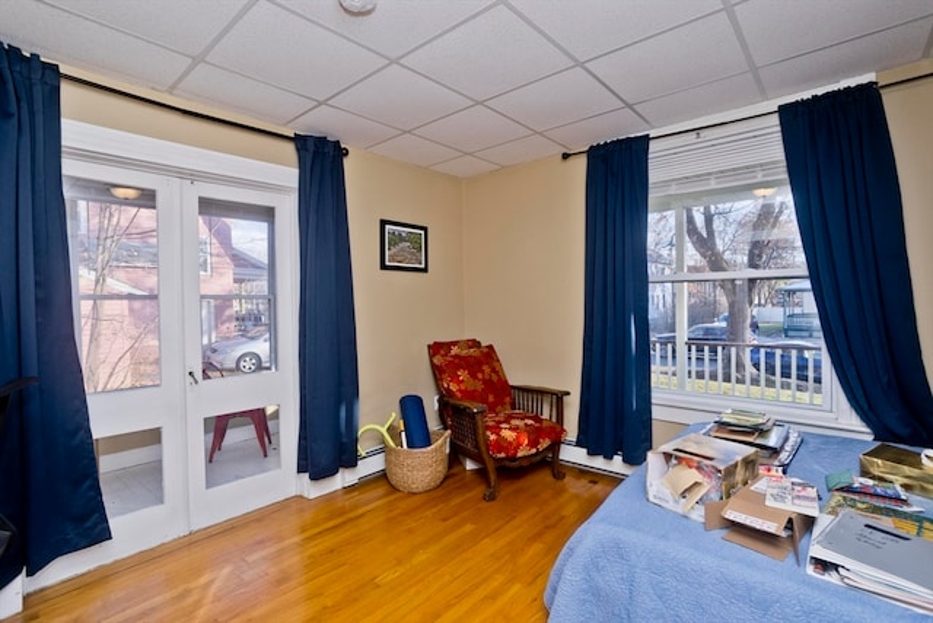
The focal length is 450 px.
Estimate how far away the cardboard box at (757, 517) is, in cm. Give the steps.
Opposite edges: (704, 507), (800, 545)
Physical size ≈ 29.6 cm
Size in the image = √((800 − 704)² + (545 − 507)²) = 103 px
Depth = focal length × physical size / size in the image = 450 × 29.6 / 103 = 129.3 cm
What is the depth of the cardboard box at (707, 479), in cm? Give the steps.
Opposite edges: (645, 476), (758, 475)
Physical size ≈ 38.6 cm
Size in the image = √((758 − 645)² + (476 − 475)²) = 113 px
Depth = focal length × physical size / size in the image = 450 × 38.6 / 113 = 153.7 cm
